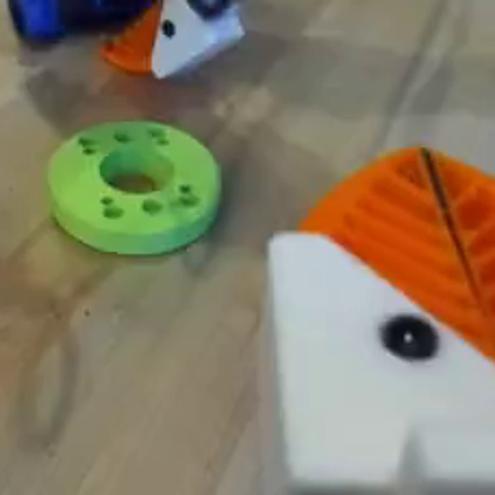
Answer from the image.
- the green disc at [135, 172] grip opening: 8.6 centimeters.
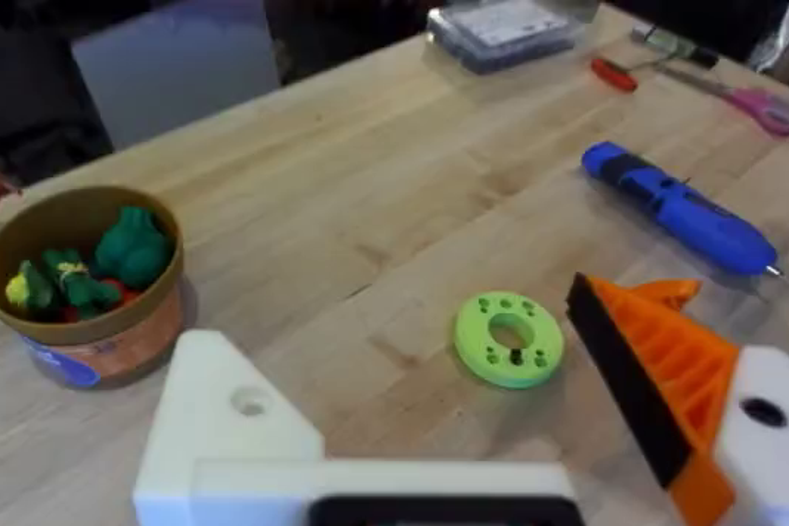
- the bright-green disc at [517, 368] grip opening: 8.6 centimeters.
